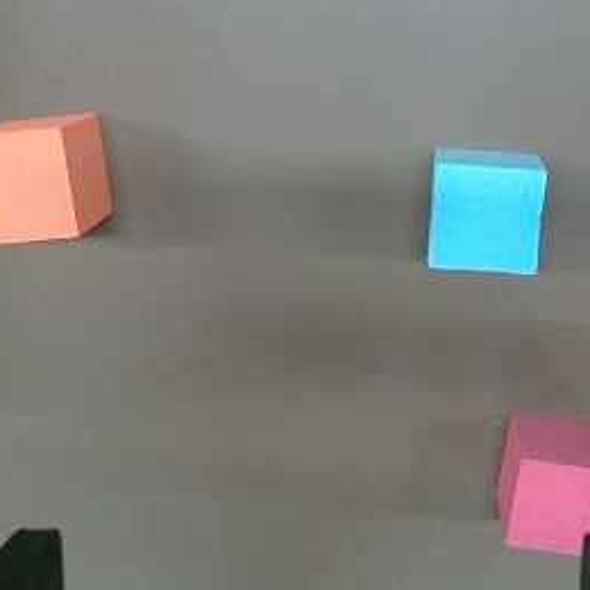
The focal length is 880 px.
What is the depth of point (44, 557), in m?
0.142
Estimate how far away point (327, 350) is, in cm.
56.4
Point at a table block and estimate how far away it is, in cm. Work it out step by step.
Location: (559, 466)
Opposite edges: (548, 551), (567, 421)
Span in pixels = sqrt((567 - 548)^2 + (551 - 421)^2) = 131 px
Real span: about 8.0 cm
Distance = focal length * real span / span in pixels = 880 * 8.0 / 131 = 53.7 cm
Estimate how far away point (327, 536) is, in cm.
59.8
